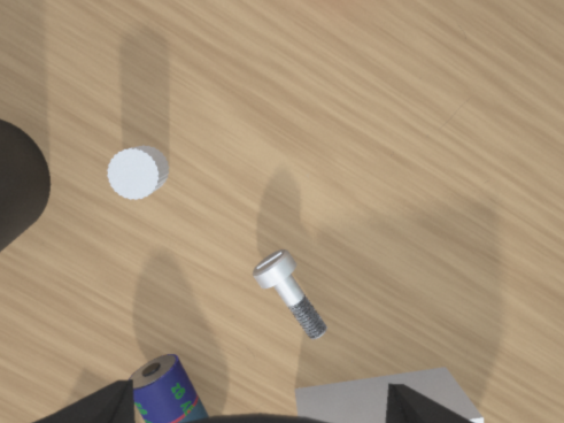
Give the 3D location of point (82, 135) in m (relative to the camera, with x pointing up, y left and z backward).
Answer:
(0.033, 0.087, -0.203)

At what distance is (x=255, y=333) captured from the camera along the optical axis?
22.5cm

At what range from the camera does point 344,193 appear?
21.3 cm

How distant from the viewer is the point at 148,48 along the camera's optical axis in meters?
0.20

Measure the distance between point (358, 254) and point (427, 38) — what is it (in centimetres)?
9.8

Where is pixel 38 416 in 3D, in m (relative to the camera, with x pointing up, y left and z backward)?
(-0.102, 0.121, -0.228)

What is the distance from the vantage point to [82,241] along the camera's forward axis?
0.21 m

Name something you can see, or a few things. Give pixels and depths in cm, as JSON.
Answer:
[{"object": "battery", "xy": [165, 393], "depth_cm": 20.2}, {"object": "bolt", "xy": [290, 291], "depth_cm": 20.6}, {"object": "cap", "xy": [138, 171], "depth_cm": 18.6}]

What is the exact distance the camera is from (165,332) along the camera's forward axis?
223mm

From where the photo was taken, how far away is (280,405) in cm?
23.3

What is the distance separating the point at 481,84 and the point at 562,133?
43 millimetres

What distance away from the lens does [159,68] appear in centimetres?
19.9

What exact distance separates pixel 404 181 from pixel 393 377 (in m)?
0.10

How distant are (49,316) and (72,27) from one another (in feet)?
0.43

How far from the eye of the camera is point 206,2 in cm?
19.5
